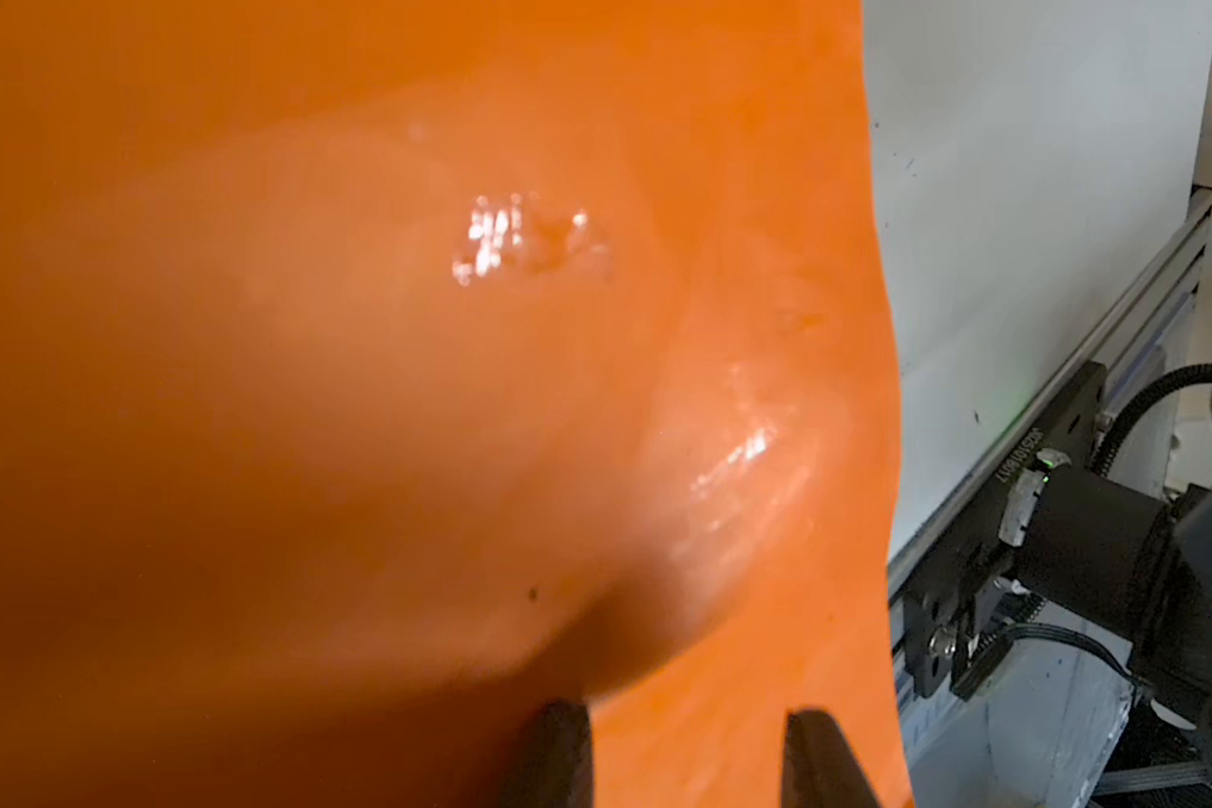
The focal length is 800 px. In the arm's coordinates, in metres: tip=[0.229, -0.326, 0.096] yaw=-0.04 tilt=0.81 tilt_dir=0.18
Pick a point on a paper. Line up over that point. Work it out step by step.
Paper: at (679, 722)
Going straight down, the gripper lands at: (635, 723)
Gap right in the image ~ 0.007 m
Gap up in the image ~ -0.005 m
Image right, in the arm's axes = (cos(yaw), sin(yaw)) = (cos(-0.04), sin(-0.04)) = (0.999, -0.040)
Image up, in the arm's axes = (-sin(yaw), cos(yaw)) = (0.040, 0.999)
Move = gap right * image right + gap up * image up = 0.007 * (0.999, -0.040) + (-0.005) * (0.040, 0.999) = (0.007, -0.005) m
Goal = tip + move = (0.229, -0.326) + (0.007, -0.005) = (0.236, -0.331) m
Distance to move = sqrt(0.007**2 + (-0.005)**2) = 0.009 m
Lined up to begin with (within 0.02 m)? 0.009 < 0.02, so yes
